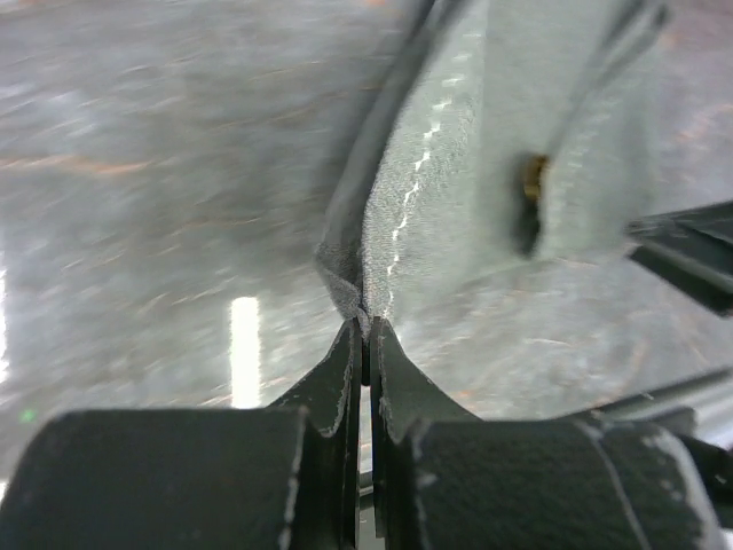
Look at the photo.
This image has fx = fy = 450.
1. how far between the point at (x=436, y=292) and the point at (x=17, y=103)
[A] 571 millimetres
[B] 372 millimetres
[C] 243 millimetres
[C]
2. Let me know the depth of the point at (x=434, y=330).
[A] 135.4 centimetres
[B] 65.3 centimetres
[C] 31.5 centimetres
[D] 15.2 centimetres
[C]
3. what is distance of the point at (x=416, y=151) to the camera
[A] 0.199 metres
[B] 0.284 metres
[B]
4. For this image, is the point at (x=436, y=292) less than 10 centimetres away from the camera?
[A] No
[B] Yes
[A]
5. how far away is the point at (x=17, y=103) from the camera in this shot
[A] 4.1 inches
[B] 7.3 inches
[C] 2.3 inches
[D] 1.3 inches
[B]
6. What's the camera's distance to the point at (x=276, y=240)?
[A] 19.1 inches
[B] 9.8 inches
[B]
